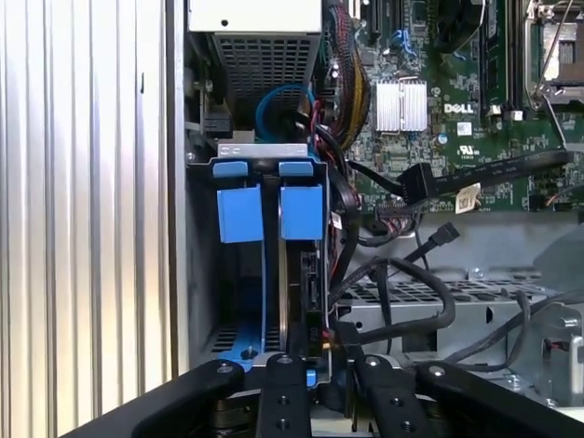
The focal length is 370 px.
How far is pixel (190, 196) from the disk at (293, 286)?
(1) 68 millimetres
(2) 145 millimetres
1
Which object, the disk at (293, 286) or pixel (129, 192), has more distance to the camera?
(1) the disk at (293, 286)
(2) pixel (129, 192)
2
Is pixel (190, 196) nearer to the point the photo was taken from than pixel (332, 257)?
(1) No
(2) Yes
2
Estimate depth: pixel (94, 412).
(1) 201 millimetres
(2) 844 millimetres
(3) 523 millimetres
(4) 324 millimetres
4
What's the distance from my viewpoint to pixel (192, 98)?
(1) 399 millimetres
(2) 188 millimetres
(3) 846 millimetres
2
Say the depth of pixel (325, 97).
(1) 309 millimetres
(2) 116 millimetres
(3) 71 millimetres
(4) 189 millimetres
1
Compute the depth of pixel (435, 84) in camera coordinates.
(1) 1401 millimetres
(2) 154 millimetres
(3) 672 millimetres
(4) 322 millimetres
4
